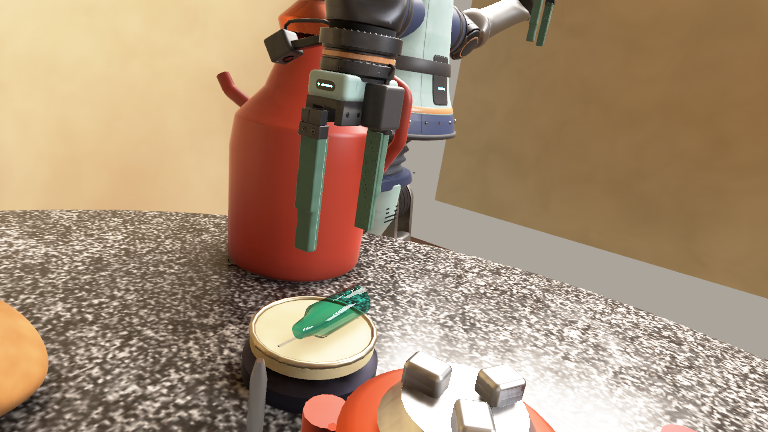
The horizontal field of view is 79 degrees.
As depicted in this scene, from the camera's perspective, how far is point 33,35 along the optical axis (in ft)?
4.236

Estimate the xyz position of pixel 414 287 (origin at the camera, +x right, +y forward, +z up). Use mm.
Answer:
(43, 653, -100)

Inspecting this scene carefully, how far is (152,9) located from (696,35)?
3513mm

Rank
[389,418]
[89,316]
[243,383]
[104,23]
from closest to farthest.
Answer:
[389,418]
[243,383]
[89,316]
[104,23]

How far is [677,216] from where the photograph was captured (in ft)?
11.684

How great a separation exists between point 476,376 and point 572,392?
1.075ft

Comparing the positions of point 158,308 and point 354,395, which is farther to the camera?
point 158,308

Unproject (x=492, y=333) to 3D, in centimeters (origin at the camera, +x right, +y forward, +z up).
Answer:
(13.2, 56.4, -14.2)

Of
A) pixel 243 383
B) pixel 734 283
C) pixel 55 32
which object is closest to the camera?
pixel 243 383

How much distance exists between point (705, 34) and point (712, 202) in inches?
47.17

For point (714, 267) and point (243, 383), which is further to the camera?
point (714, 267)

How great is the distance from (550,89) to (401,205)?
3.120 m

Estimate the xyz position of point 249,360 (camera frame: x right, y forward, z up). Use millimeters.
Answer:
(-120, 415, -129)

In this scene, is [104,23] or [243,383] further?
[104,23]

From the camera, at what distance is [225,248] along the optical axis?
0.684m

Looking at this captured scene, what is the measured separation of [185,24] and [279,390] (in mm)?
1638

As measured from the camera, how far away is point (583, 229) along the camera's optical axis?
393.8 centimetres

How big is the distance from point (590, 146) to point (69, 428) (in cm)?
401.2

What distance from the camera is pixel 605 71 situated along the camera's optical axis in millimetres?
3639

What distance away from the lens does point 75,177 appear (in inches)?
58.64

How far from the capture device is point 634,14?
3.471 metres

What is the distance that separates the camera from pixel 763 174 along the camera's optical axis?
3.245 meters

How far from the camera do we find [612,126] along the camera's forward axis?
3683mm
